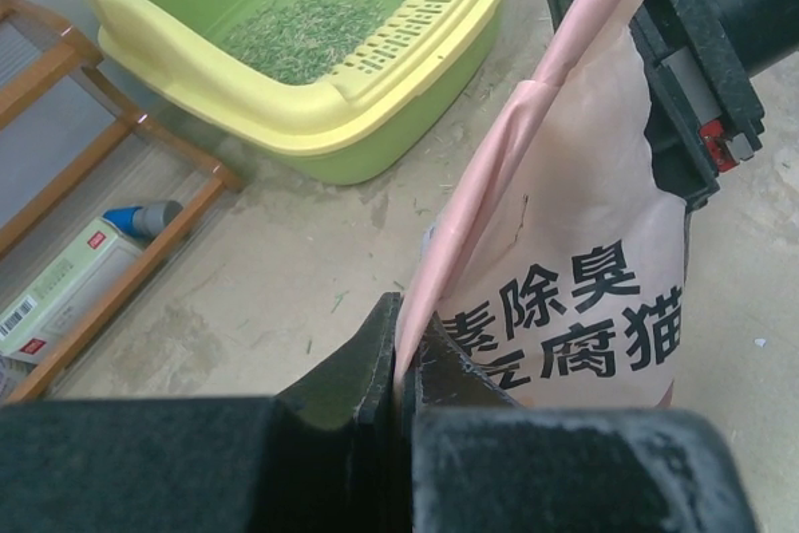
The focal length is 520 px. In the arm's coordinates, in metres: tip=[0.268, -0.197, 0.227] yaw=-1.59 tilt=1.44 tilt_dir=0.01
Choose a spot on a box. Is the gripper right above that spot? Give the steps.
Box: at (48, 308)
Spot straight below the gripper: (502, 447)
Error right in the picture ≈ -0.318 m
Error up in the picture ≈ 0.097 m
Picture right, in the arm's axes = (cos(yaw), sin(yaw)) = (cos(-1.59), sin(-1.59)) = (-0.019, -1.000)
Picture up, in the arm's axes = (-sin(yaw), cos(yaw)) = (1.000, -0.019)
Move = error right × picture right + error up × picture up = -0.318 × (-0.019, -1.000) + 0.097 × (1.000, -0.019) = (0.103, 0.316) m
Target = tip + move = (0.268, -0.197) + (0.103, 0.316) = (0.371, 0.119) m
Distance to move = √(0.103² + 0.316²) = 0.332 m
Lined up (within 0.02 m)? 0.332 ≥ 0.02, so no
